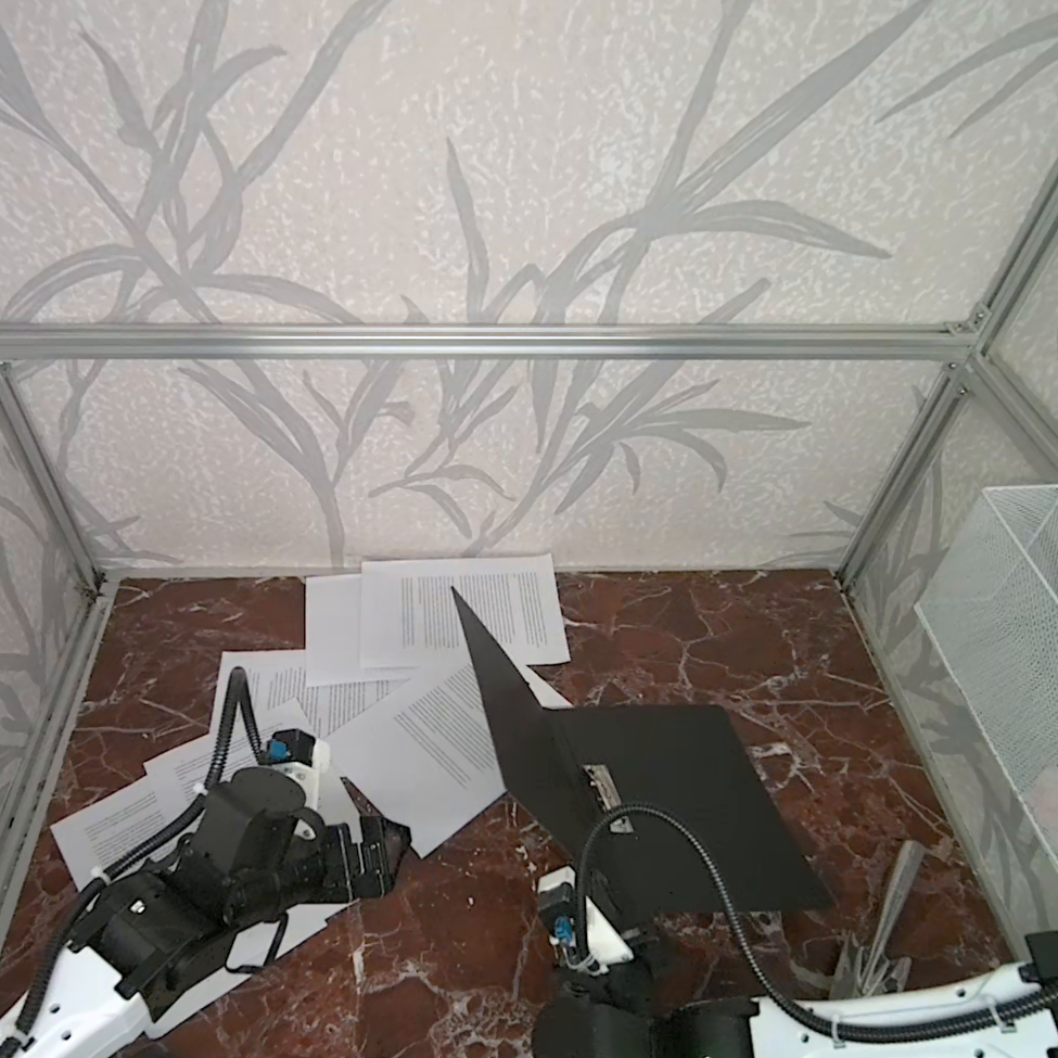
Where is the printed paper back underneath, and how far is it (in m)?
(333, 607), 1.189 m
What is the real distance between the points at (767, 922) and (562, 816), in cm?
25.3
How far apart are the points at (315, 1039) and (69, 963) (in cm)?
39.1
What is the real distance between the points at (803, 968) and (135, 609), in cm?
99.8
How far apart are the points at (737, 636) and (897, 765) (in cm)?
27.0
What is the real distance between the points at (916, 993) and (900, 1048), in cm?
3.6
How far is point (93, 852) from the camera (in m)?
0.946
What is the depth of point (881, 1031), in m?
0.506
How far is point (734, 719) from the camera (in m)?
1.076
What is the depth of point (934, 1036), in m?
0.488
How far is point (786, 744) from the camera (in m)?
1.050
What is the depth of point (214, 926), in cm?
54.4
